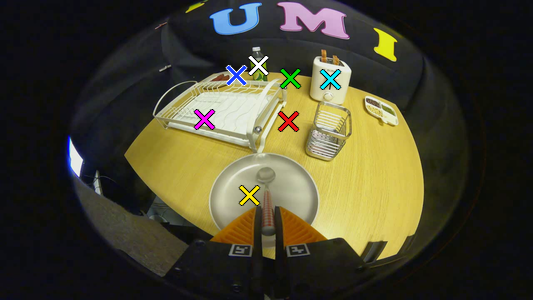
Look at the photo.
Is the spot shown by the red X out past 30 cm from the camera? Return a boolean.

true

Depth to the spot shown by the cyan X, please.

approx. 32 cm

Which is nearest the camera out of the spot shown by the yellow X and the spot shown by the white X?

the spot shown by the yellow X

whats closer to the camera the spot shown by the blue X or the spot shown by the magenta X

the spot shown by the magenta X

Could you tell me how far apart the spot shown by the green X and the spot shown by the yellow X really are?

approx. 61 cm

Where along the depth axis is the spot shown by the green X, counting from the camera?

approx. 55 cm

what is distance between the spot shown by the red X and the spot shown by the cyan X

approx. 20 cm

